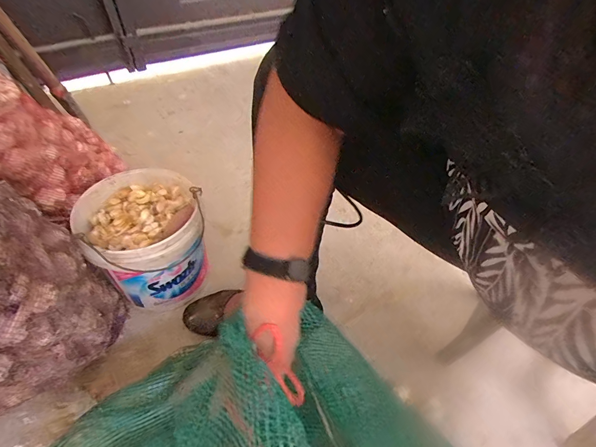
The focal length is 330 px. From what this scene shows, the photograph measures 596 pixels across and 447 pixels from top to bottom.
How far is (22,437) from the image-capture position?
18.45 inches

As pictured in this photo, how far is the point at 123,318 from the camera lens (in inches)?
23.41

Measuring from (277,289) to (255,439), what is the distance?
12.9cm

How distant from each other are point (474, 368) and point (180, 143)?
2.933 feet

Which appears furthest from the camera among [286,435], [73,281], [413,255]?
[413,255]

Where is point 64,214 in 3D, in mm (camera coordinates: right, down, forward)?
(-414, -16, 581)

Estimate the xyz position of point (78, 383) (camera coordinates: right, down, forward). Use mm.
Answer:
(-348, 254, 518)

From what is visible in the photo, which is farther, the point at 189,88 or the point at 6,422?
the point at 189,88

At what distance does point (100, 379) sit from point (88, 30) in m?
0.950

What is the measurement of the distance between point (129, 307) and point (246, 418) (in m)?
0.426

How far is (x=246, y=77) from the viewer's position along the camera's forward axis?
1212 mm

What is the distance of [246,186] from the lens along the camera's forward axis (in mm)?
874

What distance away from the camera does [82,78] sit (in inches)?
38.97

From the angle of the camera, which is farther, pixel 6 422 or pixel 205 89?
pixel 205 89

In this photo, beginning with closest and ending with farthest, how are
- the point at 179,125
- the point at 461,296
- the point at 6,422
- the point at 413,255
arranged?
the point at 6,422 → the point at 461,296 → the point at 413,255 → the point at 179,125

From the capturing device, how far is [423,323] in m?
0.622

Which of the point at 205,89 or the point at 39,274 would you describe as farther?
the point at 205,89

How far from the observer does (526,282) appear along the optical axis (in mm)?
234

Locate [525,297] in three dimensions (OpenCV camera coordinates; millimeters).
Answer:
(168, 55, 241)

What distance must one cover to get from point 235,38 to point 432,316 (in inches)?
44.23

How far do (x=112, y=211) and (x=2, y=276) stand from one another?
0.273 metres

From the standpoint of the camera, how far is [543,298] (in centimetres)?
22.9

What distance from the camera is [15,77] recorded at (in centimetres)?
81.4
